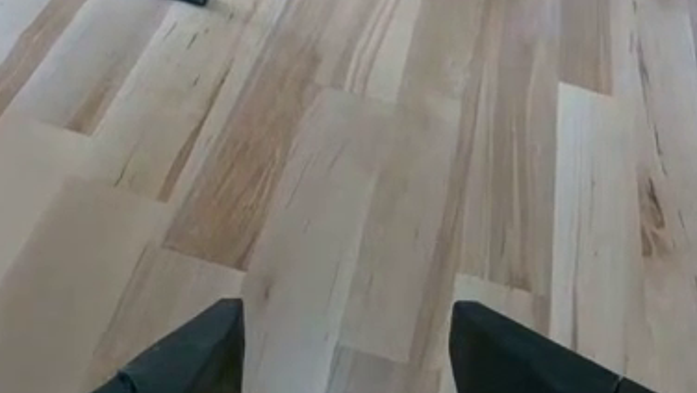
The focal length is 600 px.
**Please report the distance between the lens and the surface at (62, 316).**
~0.225 m

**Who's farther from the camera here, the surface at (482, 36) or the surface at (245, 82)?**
the surface at (482, 36)

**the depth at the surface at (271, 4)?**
~0.350 m

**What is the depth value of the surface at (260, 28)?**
~0.336 m

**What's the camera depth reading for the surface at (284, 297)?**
~0.248 m

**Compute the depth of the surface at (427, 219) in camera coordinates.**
~0.284 m

